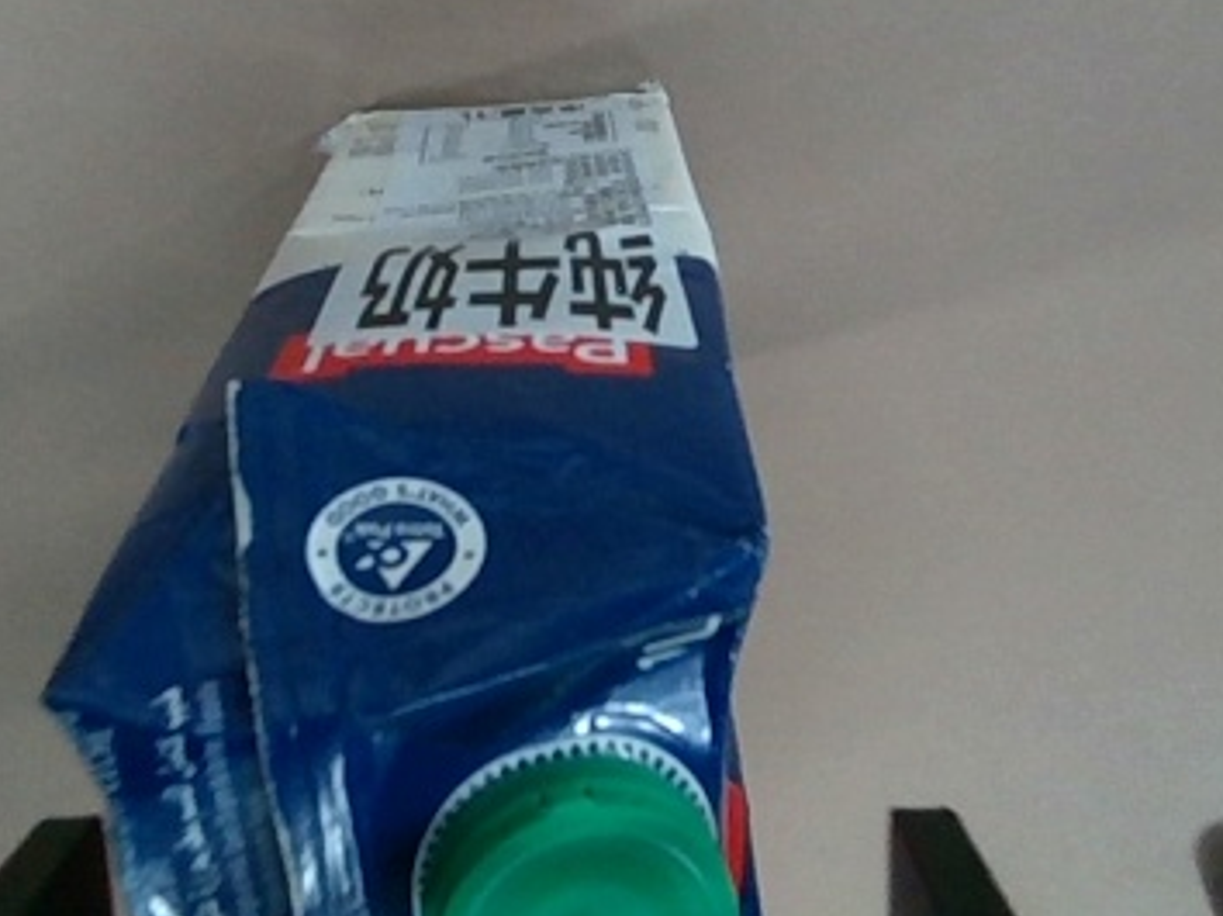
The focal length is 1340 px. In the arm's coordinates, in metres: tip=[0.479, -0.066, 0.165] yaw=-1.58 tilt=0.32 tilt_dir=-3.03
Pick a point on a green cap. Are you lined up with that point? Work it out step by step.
Green cap: at (575, 893)
Where the gripper would land: (501, 834)
Offset right in the image: about 0.009 m
Offset up in the image: about 0.023 m (as if seen from straight overhead; perspective puts the point's pixel below the landing spot)
Image right, in the arm's axes = (cos(yaw), sin(yaw)) = (cos(-1.58), sin(-1.58)) = (-0.009, -1.000)
Image up, in the arm's axes = (-sin(yaw), cos(yaw)) = (1.000, -0.009)
Move = offset right * image right + offset up * image up = 0.009 * (-0.009, -1.000) + 0.023 * (1.000, -0.009) = (0.023, -0.009) m
Target = tip + move = (0.479, -0.066) + (0.023, -0.009) = (0.502, -0.075) m
Distance to move = sqrt(0.023^2 + (-0.009)^2) = 0.025 m
Lined up (within 0.02 m)? 0.025 >= 0.02, so no
